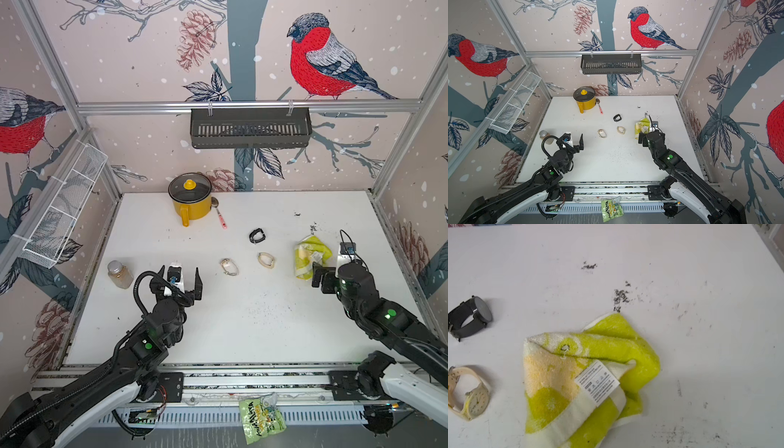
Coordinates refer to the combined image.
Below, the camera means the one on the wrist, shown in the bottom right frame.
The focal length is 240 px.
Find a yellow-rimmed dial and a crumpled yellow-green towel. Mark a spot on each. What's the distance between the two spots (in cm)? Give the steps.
Yellow-rimmed dial: at (473, 401), depth ≈ 27.6 cm
Crumpled yellow-green towel: at (584, 384), depth ≈ 22.5 cm
Offset in the image plane ≈ 13.3 cm
Depth offset = 27.6 - 22.5 = 5.1 cm
Distance = √(offset in the image plane² + depth offset²) = √(13.3² + 5.1²) = 14.2 cm
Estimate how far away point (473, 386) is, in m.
0.313
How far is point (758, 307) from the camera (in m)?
0.369
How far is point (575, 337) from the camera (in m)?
0.234
